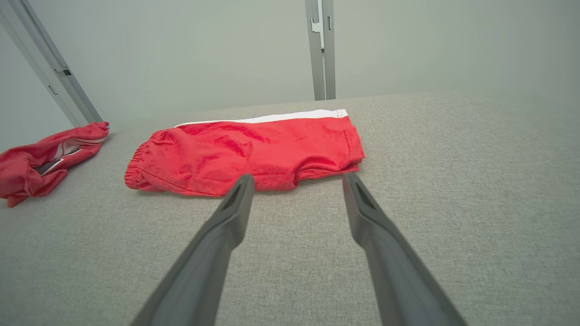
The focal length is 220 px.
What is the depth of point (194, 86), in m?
0.85
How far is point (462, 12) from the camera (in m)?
0.60
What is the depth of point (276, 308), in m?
0.18
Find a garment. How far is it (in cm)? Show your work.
Pixel: (291, 147)
Edges: (127, 167), (360, 144)
Size in the image = sqrt((360 - 127)^2 + (167 - 144)^2) = 234 px
Physical size ≈ 30.7 cm
Distance from the camera = focal length * physical size / size in the image = 220 * 30.7 / 234 = 28.9 cm
